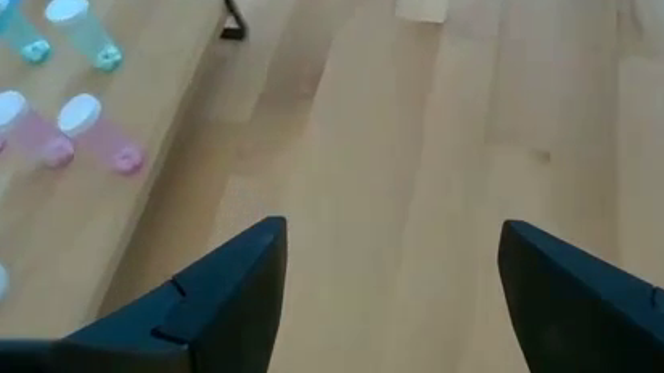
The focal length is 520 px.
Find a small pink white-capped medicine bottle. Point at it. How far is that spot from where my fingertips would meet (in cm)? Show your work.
Where the fingertips would meet: at (396, 246), depth ≈ 11.0 cm
Small pink white-capped medicine bottle: at (95, 134), depth ≈ 32.0 cm
Forward = object depth - fingertip depth = 32.0 - 11.0 = 21.0 cm
Right of the fingertips ≈ -16.6 cm
Down from the fingertips ≈ -3.2 cm
Straight-line distance = √(forward² + right² + down²) = √(21.0² + (-16.6)² + (-3.2)²) = 27.0 cm
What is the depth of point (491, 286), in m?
0.34
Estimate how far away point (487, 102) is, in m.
0.41
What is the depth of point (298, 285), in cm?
35.7
